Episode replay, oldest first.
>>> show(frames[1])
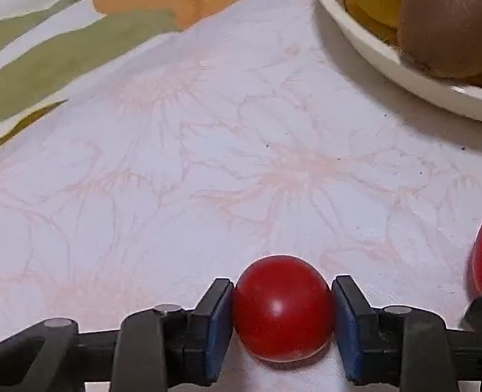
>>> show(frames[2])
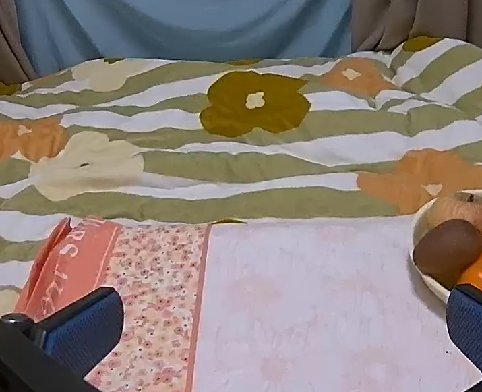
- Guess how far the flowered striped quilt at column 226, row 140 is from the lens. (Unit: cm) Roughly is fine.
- 107 centimetres.
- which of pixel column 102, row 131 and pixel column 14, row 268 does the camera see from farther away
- Pixel column 102, row 131.
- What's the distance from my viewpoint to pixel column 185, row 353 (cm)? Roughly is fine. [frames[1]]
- 11 centimetres.
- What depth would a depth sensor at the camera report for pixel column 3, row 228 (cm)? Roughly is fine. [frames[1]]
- 20 centimetres.
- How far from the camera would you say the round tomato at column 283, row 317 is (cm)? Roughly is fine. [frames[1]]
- 14 centimetres.
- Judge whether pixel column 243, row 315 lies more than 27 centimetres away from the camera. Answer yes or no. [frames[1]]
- No.
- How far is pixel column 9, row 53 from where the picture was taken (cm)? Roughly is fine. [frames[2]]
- 148 centimetres.
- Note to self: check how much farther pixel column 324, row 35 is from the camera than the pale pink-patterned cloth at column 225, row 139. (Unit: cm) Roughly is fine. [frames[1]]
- 3 centimetres.
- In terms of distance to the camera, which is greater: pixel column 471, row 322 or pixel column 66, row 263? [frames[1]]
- Pixel column 66, row 263.
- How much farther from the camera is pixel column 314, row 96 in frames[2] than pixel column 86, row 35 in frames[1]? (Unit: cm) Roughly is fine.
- 57 centimetres.
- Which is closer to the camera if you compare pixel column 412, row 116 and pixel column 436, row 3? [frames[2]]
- Pixel column 412, row 116.
